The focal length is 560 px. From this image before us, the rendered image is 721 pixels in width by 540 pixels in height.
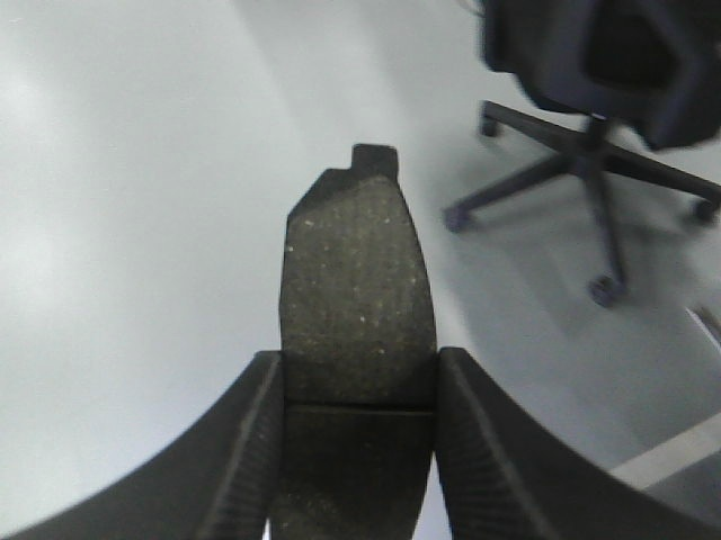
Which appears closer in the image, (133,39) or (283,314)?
(283,314)

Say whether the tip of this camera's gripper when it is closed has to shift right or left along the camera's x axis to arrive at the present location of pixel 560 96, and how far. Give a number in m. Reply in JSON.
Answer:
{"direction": "right", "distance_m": 0.322}

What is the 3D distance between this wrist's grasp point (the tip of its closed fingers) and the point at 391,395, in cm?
1.1

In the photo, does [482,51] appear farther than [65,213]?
No

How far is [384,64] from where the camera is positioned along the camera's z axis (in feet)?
5.766

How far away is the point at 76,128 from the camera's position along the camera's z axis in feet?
5.333

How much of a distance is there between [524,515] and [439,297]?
1.200 meters

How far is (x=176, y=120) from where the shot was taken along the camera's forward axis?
1.635 meters

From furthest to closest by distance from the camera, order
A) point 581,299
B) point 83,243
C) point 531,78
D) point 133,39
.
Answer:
point 133,39, point 83,243, point 581,299, point 531,78

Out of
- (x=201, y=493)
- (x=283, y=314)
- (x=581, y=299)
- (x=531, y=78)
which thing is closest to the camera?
(x=201, y=493)

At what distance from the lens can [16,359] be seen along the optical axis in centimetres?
119.9

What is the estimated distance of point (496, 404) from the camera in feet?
0.308

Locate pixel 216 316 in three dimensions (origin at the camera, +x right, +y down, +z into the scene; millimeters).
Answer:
(-321, 146, 1248)

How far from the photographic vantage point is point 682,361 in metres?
1.144

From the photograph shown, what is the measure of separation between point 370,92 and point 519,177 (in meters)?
0.607

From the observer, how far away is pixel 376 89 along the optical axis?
5.544 ft

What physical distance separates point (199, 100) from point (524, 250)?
1.049 m

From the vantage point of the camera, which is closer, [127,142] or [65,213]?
[65,213]

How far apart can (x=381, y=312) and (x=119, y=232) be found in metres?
1.405

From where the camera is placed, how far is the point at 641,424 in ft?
3.533

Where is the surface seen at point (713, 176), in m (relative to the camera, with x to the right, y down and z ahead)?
(0.903, -0.194, 1.436)

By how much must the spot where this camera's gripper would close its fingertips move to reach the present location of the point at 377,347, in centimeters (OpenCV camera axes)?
(0.4, -0.8, 0.9)

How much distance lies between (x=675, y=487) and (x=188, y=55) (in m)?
1.751

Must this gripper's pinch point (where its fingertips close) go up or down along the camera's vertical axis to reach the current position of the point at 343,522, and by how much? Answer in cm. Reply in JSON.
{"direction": "down", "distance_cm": 3.8}

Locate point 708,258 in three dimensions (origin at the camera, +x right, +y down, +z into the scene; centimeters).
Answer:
(79.4, 1.5, 128.4)

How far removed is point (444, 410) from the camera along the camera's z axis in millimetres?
112

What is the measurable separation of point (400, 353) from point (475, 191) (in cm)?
121.5
